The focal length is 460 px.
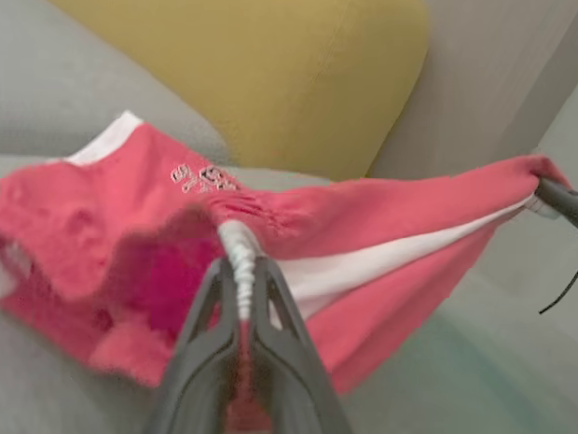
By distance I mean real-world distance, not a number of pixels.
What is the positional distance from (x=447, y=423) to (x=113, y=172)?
10.39 inches

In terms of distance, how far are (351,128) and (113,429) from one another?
72.9 centimetres

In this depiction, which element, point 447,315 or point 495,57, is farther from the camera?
point 495,57

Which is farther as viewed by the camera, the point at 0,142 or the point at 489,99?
the point at 489,99

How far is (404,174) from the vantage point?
3.148ft

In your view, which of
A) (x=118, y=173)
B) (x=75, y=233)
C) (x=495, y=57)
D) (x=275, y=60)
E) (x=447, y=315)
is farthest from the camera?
(x=495, y=57)

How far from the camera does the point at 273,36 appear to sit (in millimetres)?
760

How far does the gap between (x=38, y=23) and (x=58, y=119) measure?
0.397m

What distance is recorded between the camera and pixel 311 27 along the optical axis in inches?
28.42

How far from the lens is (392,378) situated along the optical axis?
28.5cm

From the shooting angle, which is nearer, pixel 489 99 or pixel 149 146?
pixel 149 146

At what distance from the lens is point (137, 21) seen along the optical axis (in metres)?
0.993

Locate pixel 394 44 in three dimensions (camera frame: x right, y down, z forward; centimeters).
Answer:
(17.4, -28.7, 79.0)

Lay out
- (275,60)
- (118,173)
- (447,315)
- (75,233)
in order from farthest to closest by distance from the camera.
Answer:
(275,60)
(447,315)
(118,173)
(75,233)

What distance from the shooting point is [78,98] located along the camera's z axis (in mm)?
573

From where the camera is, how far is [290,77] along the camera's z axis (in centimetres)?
74.4

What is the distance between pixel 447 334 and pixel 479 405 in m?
0.071

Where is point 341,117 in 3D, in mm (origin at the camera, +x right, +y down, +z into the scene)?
(87, -168, 792)

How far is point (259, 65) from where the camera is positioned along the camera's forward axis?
77.6 centimetres

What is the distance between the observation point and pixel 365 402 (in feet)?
0.826

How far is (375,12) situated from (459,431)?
0.634m

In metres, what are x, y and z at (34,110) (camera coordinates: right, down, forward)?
(-0.295, -0.125, 0.506)

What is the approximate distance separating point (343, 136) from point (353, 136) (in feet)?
0.108
